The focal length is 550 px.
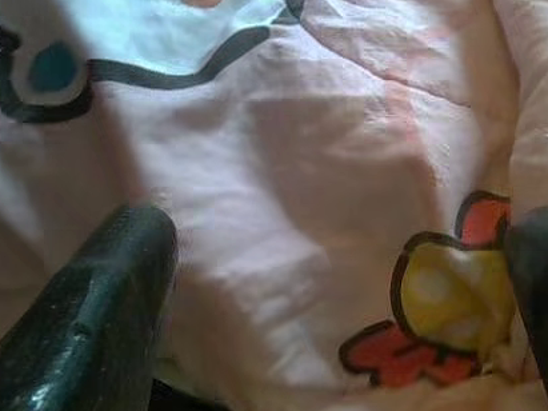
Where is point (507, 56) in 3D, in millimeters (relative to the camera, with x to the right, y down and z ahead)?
(93, -59, 210)

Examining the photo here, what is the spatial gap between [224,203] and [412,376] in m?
0.095

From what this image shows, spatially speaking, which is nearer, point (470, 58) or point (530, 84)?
point (530, 84)

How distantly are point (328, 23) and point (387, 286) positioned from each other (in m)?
0.118

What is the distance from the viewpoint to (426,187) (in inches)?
7.28

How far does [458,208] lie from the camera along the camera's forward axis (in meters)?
0.181

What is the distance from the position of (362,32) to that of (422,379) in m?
0.144

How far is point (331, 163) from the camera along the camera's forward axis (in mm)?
202

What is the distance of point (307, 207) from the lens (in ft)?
0.671

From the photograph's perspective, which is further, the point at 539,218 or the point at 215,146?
the point at 215,146

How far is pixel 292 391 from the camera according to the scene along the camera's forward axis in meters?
0.198

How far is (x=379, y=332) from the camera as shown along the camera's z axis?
200 millimetres

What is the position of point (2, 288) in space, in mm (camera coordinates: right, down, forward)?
(-122, 37, 248)

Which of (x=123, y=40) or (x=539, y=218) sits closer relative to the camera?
(x=539, y=218)

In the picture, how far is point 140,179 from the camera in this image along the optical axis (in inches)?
7.95

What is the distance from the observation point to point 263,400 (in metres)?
0.202

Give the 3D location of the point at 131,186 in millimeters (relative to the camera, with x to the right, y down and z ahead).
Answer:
(-53, -7, 203)

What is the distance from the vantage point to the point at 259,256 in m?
0.199

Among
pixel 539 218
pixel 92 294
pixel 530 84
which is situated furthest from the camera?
pixel 530 84

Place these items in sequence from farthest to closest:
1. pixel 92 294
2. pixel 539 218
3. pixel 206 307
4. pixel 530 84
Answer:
1. pixel 206 307
2. pixel 530 84
3. pixel 539 218
4. pixel 92 294

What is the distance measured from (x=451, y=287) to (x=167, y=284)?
121 mm

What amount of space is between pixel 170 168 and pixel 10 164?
76 millimetres

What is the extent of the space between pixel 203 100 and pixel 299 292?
8.4 centimetres
